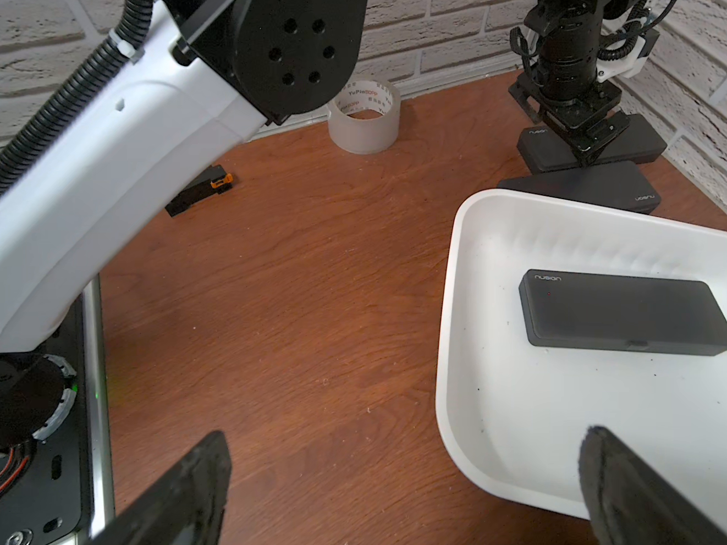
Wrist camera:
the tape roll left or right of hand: left
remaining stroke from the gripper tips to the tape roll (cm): 41.4
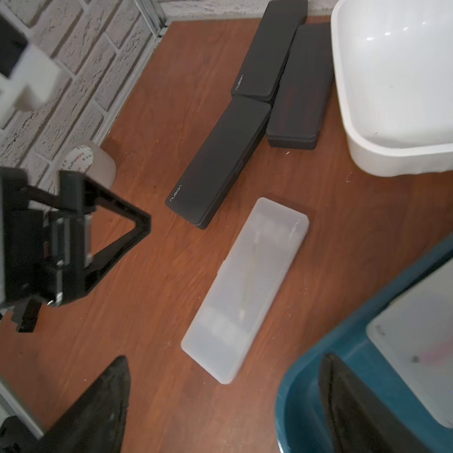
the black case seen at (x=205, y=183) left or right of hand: left
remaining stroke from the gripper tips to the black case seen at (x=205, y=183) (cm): 28.6
